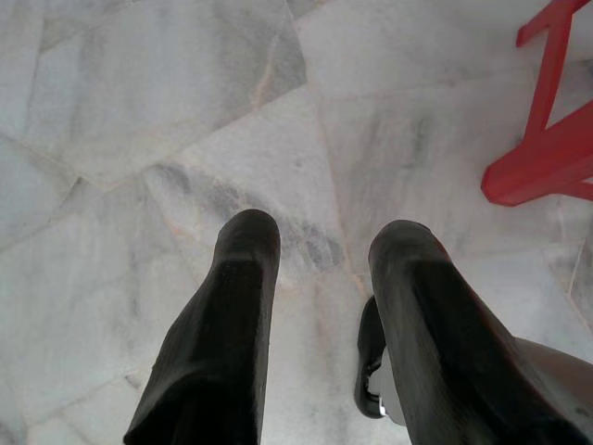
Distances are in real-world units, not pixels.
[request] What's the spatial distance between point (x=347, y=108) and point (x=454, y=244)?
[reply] About 30.7 centimetres.
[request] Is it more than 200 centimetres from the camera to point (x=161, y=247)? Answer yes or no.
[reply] No.
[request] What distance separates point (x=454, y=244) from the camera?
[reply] About 64.0 centimetres.
